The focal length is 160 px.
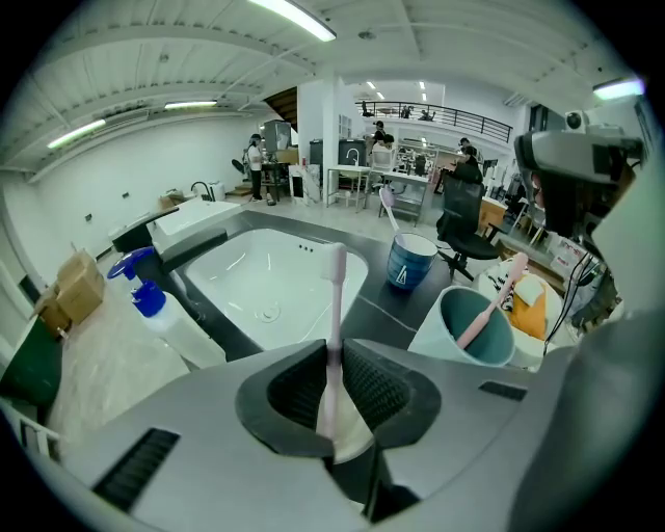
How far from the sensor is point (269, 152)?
3255 mm

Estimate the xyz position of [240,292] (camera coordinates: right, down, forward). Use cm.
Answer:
(-27.3, 8.3, 42.9)

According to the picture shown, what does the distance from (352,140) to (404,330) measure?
11.531 feet

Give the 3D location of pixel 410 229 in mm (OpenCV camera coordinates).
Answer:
(1328, -599, 2448)

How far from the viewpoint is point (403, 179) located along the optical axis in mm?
2249

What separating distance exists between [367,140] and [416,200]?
1584 millimetres

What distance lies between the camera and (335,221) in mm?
2598

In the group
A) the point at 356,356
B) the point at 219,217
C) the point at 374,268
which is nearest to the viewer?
the point at 356,356

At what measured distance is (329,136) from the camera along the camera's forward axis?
262.9cm

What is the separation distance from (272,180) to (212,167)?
216.3 cm

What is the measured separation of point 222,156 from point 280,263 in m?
5.258

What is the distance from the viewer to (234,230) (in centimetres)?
51.3

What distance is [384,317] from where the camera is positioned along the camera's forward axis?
0.251 metres

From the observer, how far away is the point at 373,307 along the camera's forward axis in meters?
0.269

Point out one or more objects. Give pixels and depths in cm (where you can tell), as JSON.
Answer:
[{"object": "cup", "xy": [434, 335], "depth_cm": 10.8}, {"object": "pale toothbrush", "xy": [334, 313]}, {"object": "pink toothbrush", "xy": [476, 327]}, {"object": "blue-capped pump bottle", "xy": [156, 313]}]

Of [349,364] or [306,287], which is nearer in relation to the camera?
[349,364]

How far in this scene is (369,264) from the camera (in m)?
0.367

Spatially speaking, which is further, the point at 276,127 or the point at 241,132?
the point at 241,132
